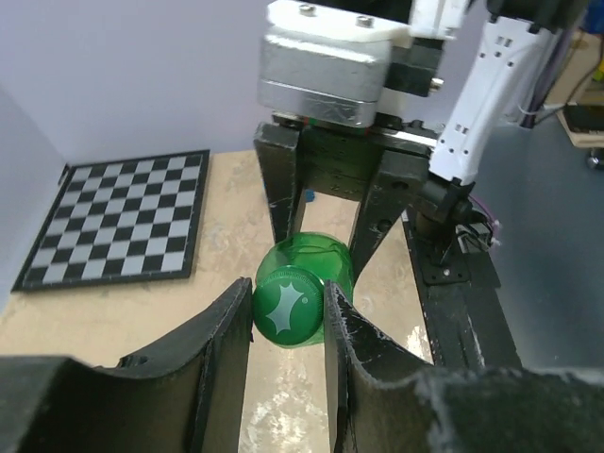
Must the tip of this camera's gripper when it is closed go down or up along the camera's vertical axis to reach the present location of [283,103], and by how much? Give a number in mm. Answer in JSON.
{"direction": "up", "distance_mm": 67}

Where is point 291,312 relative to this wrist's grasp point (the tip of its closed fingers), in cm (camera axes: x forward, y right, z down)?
(-0.7, 0.2, 0.8)

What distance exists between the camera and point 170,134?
0.80 m

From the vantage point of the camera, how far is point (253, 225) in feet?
2.24

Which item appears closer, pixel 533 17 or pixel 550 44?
pixel 533 17

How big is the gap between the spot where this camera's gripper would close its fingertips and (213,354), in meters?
0.07

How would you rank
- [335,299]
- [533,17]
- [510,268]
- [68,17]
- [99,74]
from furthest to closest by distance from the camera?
[99,74] > [68,17] > [510,268] > [533,17] > [335,299]

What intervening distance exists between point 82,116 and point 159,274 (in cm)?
41.1

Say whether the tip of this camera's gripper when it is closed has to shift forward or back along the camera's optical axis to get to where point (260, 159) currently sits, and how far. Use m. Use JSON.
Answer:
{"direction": "forward", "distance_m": 0.035}

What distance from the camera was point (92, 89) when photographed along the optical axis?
0.71 meters

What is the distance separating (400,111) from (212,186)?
0.63 metres

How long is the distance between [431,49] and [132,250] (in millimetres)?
645

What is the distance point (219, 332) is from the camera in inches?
3.63

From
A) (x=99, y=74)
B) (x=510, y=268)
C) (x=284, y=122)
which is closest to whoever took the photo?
(x=284, y=122)

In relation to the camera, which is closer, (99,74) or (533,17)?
(533,17)

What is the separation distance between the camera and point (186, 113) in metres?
0.76

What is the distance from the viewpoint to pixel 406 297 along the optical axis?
56.6cm

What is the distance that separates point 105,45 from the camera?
2.135 feet

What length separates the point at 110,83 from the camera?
70.6cm

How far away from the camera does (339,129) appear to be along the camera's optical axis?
0.17 metres

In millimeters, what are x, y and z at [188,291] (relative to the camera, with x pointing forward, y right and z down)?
(611, -199, 103)

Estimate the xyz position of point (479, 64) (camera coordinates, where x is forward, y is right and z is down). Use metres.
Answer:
(0.432, 0.204, -0.196)

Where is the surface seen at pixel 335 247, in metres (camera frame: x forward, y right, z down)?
(0.204, 0.015, 0.010)

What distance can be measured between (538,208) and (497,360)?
294mm

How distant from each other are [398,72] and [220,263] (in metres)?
0.56

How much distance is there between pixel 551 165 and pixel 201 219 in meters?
0.67

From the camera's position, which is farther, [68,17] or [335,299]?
[68,17]
